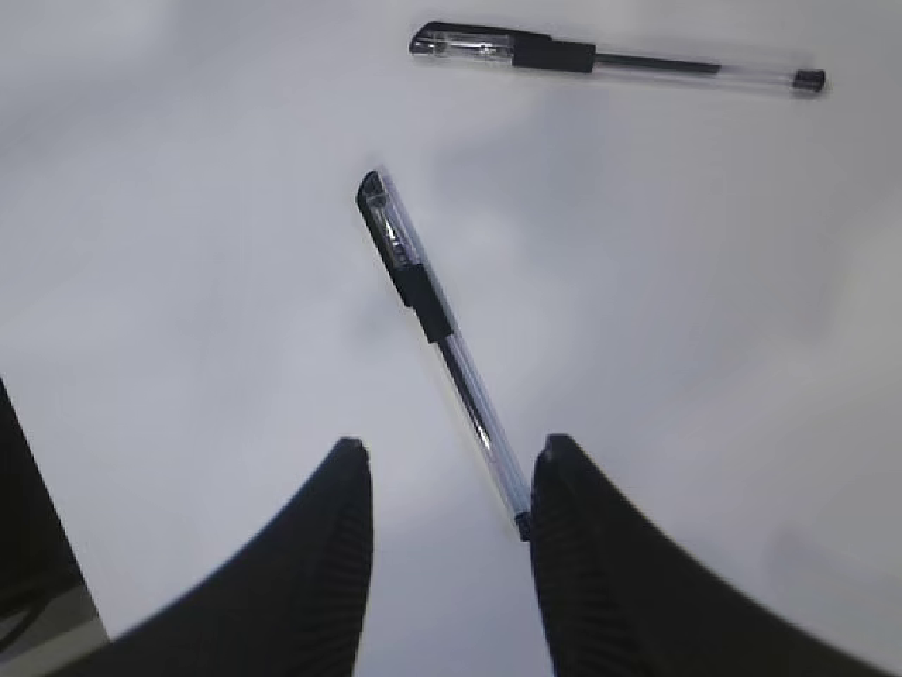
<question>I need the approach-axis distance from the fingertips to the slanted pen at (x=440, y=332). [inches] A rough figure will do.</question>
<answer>5 in.</answer>
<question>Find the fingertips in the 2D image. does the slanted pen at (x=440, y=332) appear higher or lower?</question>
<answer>Higher.</answer>
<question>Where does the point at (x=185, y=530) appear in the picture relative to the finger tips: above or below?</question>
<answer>Below.</answer>
